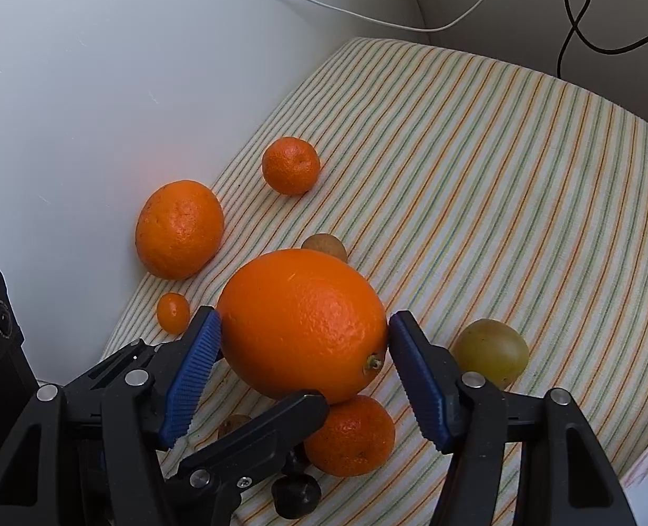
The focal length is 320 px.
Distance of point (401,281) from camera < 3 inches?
no
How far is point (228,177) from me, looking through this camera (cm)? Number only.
24.6
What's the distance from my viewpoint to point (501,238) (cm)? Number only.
14.0
